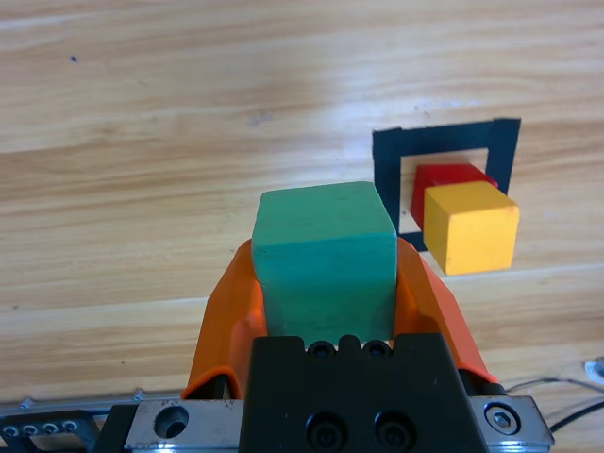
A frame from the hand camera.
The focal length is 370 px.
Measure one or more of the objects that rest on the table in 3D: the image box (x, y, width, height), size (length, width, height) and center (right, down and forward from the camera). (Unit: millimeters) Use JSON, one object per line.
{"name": "yellow cube", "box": [424, 181, 96, 94], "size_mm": [41, 41, 80], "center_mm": [97, -11, 241]}

